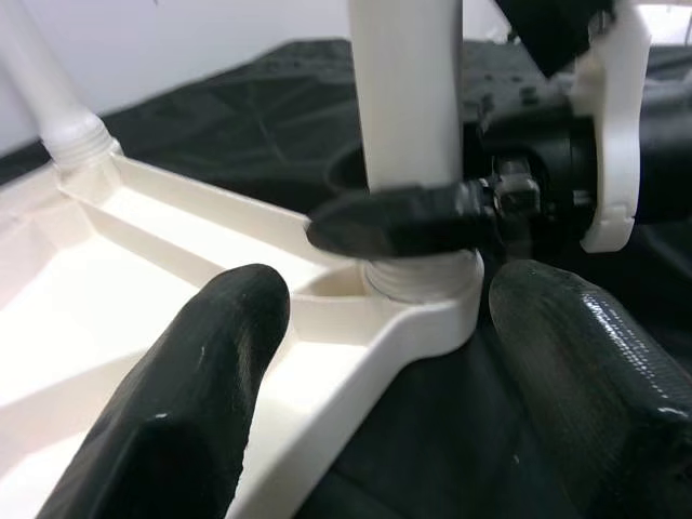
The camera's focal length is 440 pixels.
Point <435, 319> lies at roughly 17.6 cm from the camera.
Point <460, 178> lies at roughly 15.7 cm from the camera.
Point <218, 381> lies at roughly 6.3 cm from the camera.
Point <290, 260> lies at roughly 24.9 cm from the camera.
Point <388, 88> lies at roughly 13.9 cm from the camera.
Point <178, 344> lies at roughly 6.5 cm from the camera.
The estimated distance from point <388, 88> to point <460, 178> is 4.1 cm.
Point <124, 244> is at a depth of 29.1 cm.
